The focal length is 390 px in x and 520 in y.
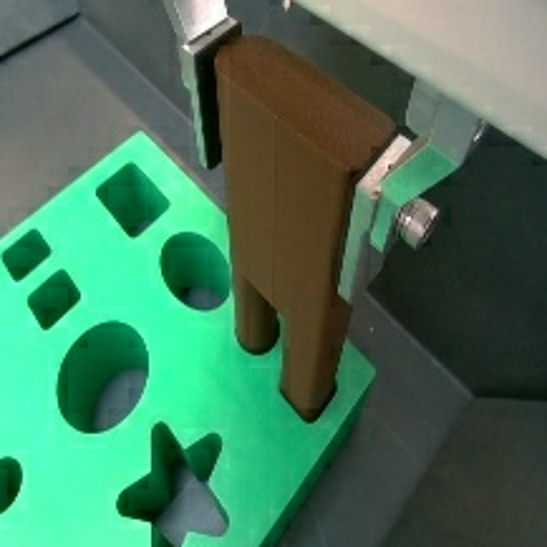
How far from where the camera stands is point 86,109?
0.401 meters

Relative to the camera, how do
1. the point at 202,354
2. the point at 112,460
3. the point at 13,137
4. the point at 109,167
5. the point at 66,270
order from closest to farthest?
the point at 112,460 < the point at 202,354 < the point at 66,270 < the point at 109,167 < the point at 13,137

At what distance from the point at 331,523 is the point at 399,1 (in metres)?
0.216

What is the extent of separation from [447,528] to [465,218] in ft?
0.420

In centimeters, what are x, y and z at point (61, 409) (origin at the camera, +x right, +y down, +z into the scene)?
(-12.0, 5.8, 21.7)

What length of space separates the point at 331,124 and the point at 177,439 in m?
0.149

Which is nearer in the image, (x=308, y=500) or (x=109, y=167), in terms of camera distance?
(x=308, y=500)

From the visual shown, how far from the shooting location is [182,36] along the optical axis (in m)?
0.132

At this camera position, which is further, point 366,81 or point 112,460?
point 366,81

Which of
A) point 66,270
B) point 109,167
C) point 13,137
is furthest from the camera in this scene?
point 13,137

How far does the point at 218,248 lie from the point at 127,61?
27.1 cm

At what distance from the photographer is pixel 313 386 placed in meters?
0.184

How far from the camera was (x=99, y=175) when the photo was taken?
292mm

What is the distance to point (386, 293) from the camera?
0.945 feet

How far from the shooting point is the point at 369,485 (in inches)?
9.43

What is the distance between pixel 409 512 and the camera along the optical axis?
227mm

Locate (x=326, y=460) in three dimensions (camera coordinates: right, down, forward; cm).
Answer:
(3.1, 8.1, 22.7)

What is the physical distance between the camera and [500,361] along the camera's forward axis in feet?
0.794

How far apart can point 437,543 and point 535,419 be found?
0.077 m

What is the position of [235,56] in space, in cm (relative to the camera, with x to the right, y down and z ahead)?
(-1.3, -5.4, 13.1)

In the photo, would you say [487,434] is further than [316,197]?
Yes

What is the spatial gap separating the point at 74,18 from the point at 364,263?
1.655 feet

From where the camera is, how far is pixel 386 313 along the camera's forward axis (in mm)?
293
